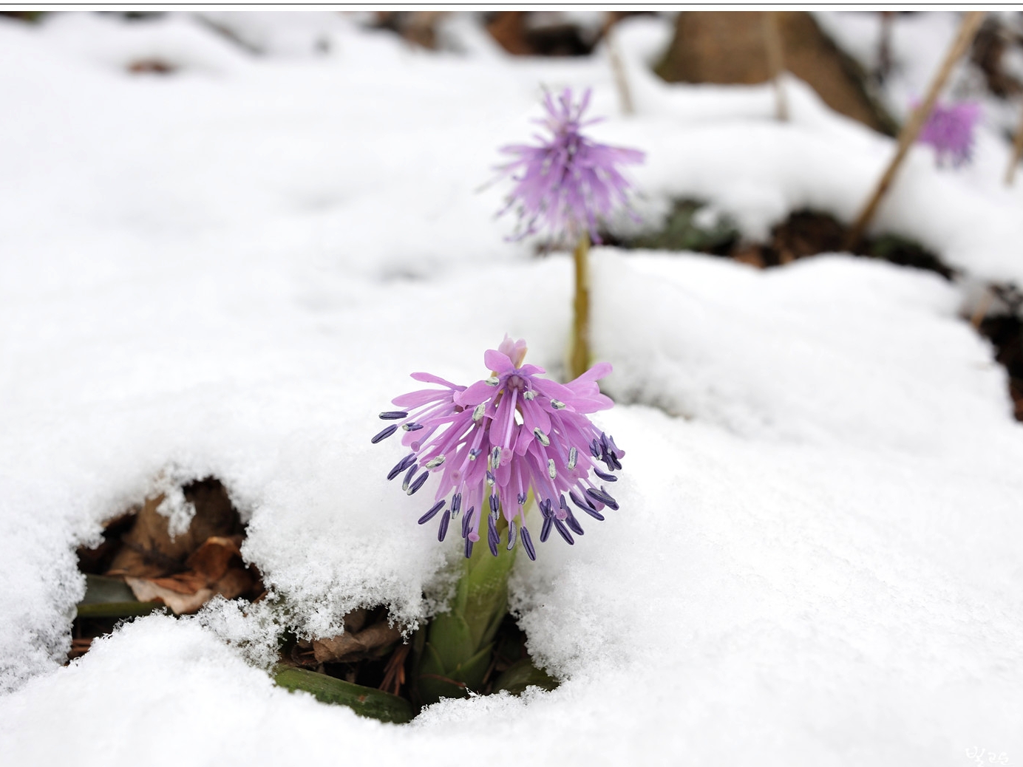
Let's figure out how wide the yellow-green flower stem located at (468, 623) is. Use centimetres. 1.0 cm
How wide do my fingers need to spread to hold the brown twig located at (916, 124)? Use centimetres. 0.5 cm
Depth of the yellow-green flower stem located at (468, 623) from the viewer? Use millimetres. 136 mm
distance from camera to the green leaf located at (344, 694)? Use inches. 5.3 in
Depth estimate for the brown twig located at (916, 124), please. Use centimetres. 27.2 cm
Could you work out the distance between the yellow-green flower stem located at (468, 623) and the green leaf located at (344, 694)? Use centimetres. 2.4 cm
